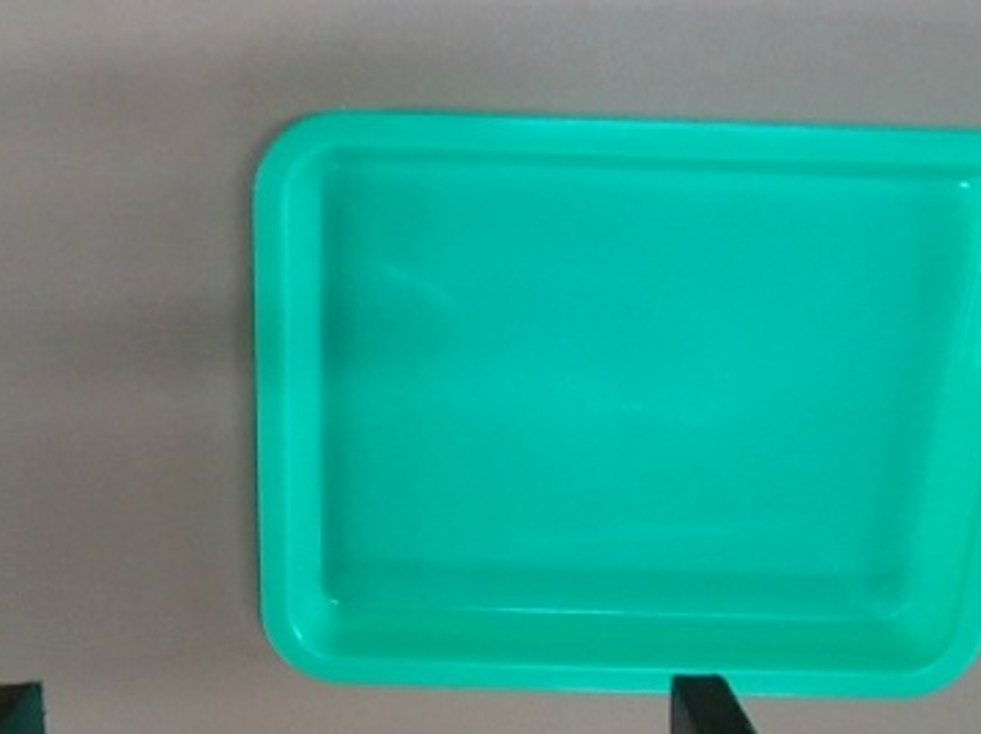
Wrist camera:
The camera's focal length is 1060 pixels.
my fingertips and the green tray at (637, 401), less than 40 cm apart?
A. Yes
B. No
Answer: A
